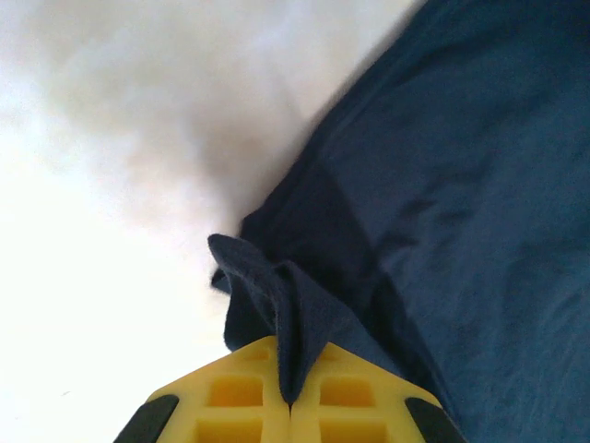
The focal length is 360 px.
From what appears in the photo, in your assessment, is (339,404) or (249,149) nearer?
(339,404)

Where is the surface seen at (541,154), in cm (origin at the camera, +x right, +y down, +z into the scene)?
(14.0, -3.9, 19.9)

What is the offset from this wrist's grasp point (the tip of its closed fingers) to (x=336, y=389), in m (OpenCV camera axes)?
(0.009, -0.002, -0.022)

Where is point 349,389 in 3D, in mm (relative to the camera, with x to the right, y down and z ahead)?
(12, 33, 72)

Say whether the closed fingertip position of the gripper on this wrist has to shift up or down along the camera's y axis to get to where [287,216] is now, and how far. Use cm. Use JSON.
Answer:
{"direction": "up", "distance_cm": 3.8}

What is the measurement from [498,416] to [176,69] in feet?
0.945

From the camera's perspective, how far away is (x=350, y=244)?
17.0 centimetres

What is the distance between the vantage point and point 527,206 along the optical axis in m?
0.208

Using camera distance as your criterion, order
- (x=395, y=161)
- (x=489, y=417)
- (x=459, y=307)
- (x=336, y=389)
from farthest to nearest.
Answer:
(x=489, y=417), (x=459, y=307), (x=395, y=161), (x=336, y=389)

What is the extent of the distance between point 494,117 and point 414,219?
0.066 m

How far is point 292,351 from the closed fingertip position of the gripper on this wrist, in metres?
0.016

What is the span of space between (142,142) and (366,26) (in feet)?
0.323

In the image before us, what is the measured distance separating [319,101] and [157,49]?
63 millimetres

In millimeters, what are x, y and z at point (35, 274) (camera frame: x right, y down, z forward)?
(-88, 17, 125)

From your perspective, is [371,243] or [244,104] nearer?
[244,104]

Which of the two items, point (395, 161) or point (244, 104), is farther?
point (395, 161)

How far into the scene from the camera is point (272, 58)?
13.4 centimetres

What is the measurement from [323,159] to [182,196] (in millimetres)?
60

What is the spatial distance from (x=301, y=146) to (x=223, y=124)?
0.034 metres

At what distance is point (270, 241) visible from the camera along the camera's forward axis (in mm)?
155

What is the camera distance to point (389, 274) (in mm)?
181

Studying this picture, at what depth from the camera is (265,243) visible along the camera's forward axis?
0.154m

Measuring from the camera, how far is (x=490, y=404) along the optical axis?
0.240m

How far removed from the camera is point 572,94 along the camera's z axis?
0.193 meters

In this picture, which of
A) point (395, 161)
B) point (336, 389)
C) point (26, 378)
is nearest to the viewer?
point (336, 389)

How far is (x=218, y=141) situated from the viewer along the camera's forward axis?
0.444 feet

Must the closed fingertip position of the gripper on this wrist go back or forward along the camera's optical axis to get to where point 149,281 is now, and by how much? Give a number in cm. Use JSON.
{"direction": "forward", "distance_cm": 4.7}
